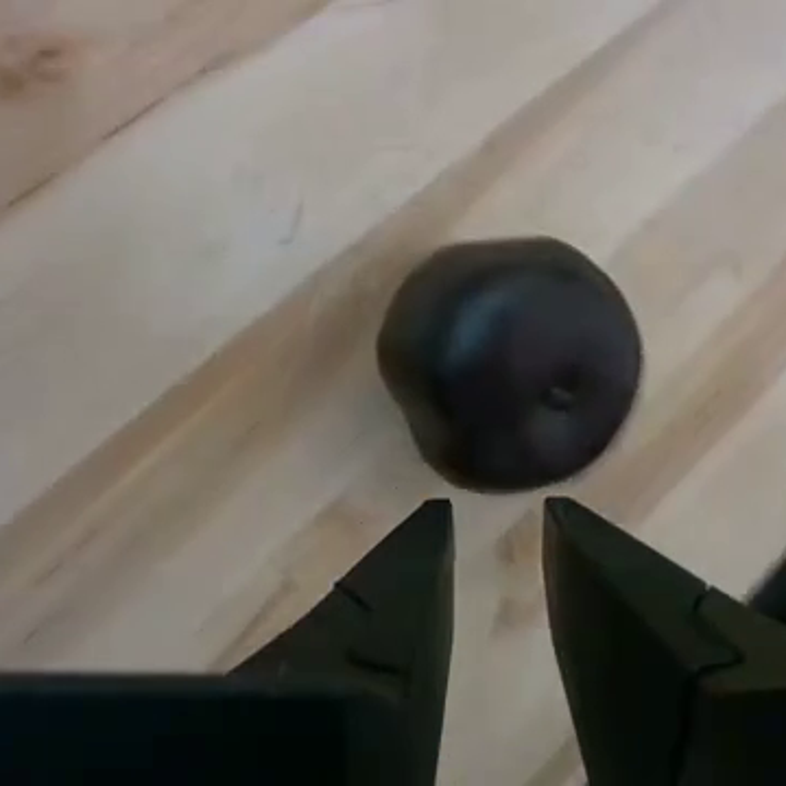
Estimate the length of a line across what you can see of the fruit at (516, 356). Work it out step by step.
Physical size ≈ 5.1 cm
Edges: (404, 413), (624, 303)
Size in the image = √((624 - 404)² + (413 - 303)²) = 246 px
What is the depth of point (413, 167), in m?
0.168
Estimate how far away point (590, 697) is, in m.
0.083
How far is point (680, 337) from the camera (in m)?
0.215
